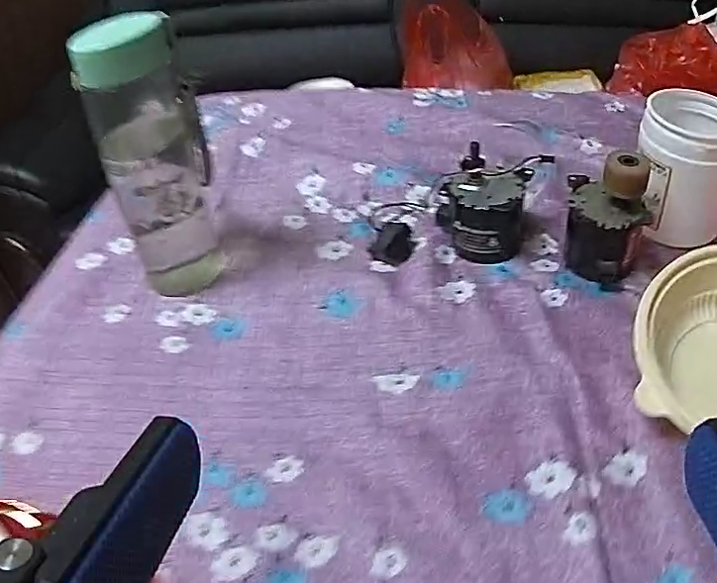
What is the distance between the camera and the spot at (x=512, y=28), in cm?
Roughly 129.0 centimetres.

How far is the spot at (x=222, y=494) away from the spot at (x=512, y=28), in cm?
Roughly 127.3 centimetres.

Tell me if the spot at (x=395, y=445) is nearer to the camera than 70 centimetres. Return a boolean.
True

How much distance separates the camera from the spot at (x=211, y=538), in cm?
Roughly 31.9 centimetres.

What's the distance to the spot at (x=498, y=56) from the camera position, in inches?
Roughly 38.1 inches.

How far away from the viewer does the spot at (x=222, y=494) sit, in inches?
Roughly 13.4 inches.

